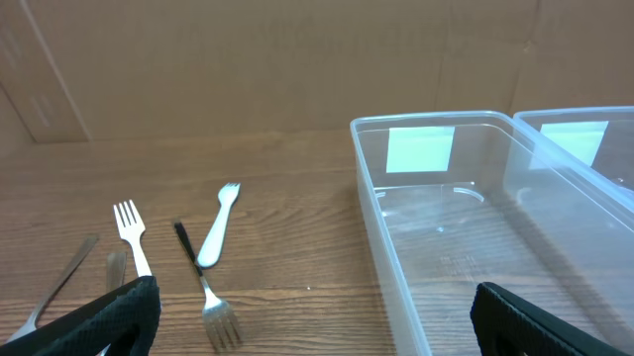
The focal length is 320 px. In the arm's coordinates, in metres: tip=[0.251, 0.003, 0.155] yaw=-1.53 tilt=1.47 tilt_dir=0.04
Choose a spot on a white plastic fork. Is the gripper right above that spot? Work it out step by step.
White plastic fork: pixel (131, 225)
Where the gripper would land: below the image
Error right in the image ≈ -0.233 m
Error up in the image ≈ 0.237 m
Image right, in the arm's axes = (cos(yaw), sin(yaw)) = (cos(-1.53), sin(-1.53)) = (0.041, -0.999)
Image up, in the arm's axes = (-sin(yaw), cos(yaw)) = (0.999, 0.041)
Move = error right · image right + error up · image up = -0.233 · (0.041, -0.999) + 0.237 · (0.999, 0.041) = (0.227, 0.242) m
New position = tip + move = (0.251, 0.003) + (0.227, 0.242) = (0.478, 0.245) m
Distance to move = √(0.227² + 0.242²) = 0.332 m
Lined up (within 0.02 m)? 0.332 ≥ 0.02, so no
